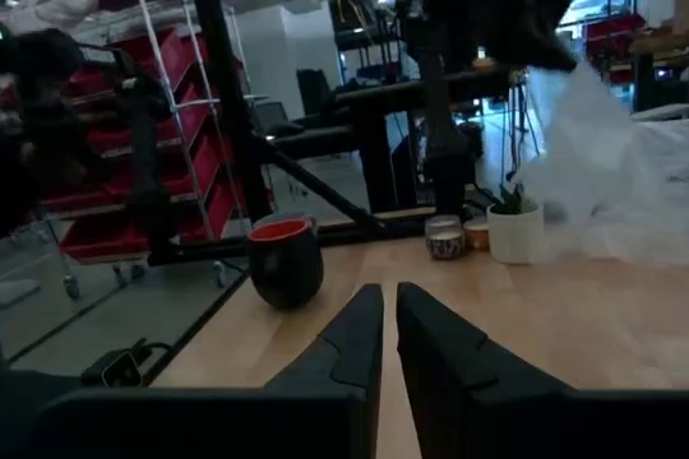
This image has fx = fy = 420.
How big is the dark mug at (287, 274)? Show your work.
Actual size ≈ 13.1 cm
Edge pixels: (278, 222), (294, 308)
Size in the image = √((294 − 278)² + (308 − 222)²) = 87 px
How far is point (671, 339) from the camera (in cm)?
37.3
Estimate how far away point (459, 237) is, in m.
0.648
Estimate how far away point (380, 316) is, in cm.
8.3
